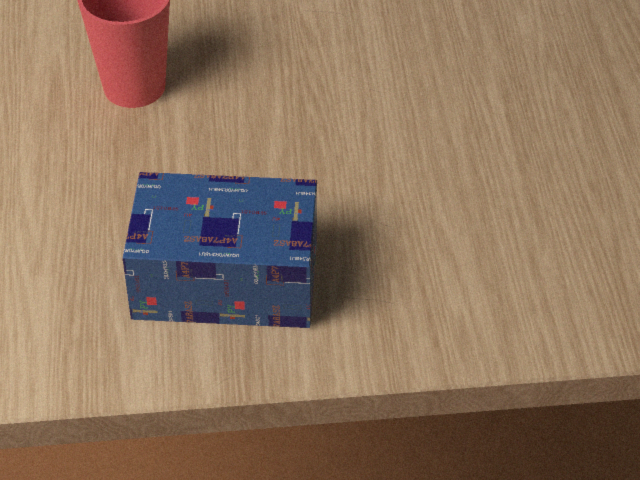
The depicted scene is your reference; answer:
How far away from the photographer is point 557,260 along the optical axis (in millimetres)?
1008

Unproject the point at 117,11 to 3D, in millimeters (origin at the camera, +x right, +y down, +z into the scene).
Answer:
(-148, -167, 1100)

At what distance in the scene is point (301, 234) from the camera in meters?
0.940

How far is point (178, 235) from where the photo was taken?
3.081 feet

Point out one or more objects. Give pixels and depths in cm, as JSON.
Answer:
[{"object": "cup", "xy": [129, 47], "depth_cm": 105.6}]

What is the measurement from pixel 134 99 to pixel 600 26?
36.8cm

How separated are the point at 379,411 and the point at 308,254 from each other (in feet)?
0.362

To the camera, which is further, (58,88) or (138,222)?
(58,88)

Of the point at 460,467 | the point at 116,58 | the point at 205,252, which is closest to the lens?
the point at 205,252

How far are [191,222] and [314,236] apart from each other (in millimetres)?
82

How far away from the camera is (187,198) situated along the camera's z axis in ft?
3.153

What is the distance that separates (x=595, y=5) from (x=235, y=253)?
424 mm

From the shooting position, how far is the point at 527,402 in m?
0.956

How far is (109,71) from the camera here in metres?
1.081

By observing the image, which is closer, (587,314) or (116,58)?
(587,314)

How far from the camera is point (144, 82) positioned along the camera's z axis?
1.089 metres

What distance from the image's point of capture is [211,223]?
3.105ft

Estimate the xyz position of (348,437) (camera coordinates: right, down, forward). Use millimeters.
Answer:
(38, 267, 2030)
